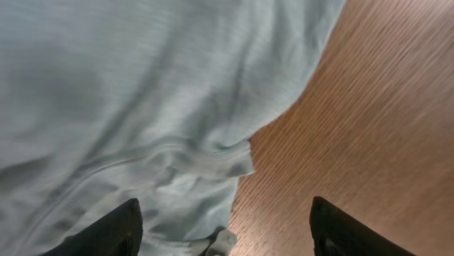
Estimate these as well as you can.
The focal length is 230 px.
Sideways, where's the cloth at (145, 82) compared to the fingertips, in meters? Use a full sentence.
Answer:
The left/right gap between the gripper fingers and the cloth at (145, 82) measures 0.043 m to the left.
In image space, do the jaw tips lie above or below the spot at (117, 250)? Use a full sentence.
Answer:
In the frame, the jaw tips are above the spot at (117, 250).
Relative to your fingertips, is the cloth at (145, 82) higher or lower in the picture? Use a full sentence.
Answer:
In the picture, the cloth at (145, 82) appears higher than the fingertips.
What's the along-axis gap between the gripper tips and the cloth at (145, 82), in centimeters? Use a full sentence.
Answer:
Counting only the direction the gripper points, the cloth at (145, 82) is ahead of the jaw tips by 5.1 cm.
